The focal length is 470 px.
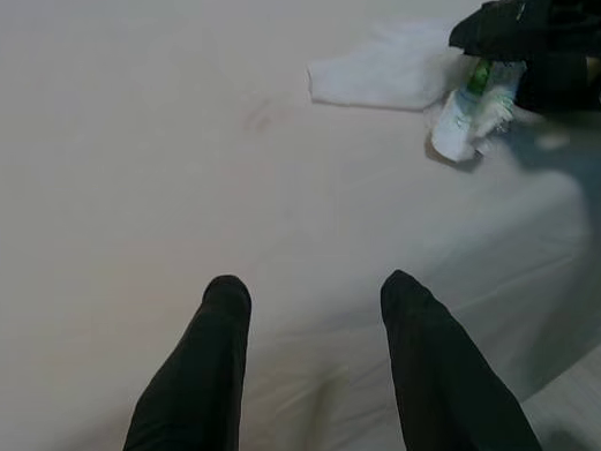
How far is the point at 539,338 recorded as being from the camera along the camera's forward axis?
297 millimetres

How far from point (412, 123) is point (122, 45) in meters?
0.176

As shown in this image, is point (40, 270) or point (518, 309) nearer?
point (40, 270)

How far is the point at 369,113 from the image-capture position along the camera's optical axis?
23.2 cm

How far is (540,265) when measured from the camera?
234mm

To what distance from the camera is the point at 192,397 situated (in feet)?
0.214

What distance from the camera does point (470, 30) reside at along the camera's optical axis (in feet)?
0.737

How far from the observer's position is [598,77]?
222 millimetres

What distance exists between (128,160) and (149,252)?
5.4 cm

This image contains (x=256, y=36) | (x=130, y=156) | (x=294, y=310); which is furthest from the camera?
(x=256, y=36)

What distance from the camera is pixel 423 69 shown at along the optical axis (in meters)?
0.244

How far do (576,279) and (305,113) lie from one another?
0.170 metres

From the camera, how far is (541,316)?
27.4 centimetres

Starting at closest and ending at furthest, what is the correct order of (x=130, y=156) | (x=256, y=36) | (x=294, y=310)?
(x=294, y=310) → (x=130, y=156) → (x=256, y=36)

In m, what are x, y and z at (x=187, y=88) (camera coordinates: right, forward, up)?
(-0.061, 0.250, 0.074)

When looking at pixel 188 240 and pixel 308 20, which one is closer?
pixel 188 240

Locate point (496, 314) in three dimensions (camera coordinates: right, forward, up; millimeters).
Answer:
(100, 246, -46)

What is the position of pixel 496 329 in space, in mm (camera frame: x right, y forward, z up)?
(105, 258, -56)

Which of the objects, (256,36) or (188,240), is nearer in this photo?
(188,240)

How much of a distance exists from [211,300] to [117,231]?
128 mm

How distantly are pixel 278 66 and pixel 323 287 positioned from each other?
131mm

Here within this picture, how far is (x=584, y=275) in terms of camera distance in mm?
258

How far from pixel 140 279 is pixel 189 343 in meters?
0.124
